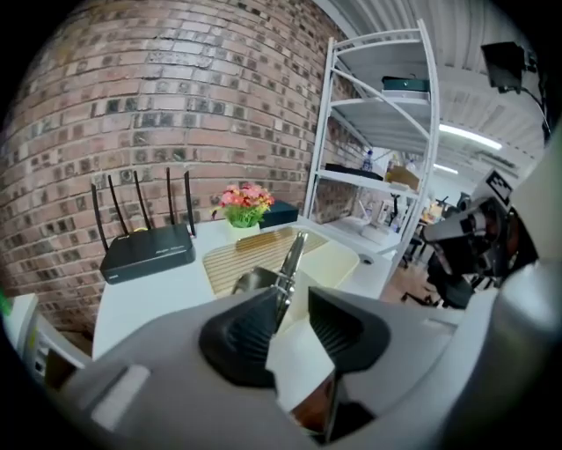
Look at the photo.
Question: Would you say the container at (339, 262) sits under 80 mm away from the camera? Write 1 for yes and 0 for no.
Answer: 0

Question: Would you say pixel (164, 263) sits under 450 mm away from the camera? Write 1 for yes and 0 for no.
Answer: 1

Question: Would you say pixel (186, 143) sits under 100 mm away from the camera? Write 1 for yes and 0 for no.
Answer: 0

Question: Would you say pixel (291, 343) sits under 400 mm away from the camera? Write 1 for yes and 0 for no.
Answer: 1

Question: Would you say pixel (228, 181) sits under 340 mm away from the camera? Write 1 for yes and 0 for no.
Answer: 0

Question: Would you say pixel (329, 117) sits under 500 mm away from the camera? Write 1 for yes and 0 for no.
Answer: 0

